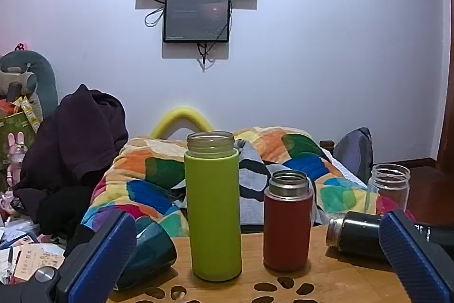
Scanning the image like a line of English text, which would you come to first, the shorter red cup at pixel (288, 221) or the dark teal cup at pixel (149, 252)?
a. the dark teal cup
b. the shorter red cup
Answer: a. the dark teal cup
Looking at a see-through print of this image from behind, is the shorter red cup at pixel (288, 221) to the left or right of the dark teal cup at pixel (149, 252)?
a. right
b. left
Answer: b. left
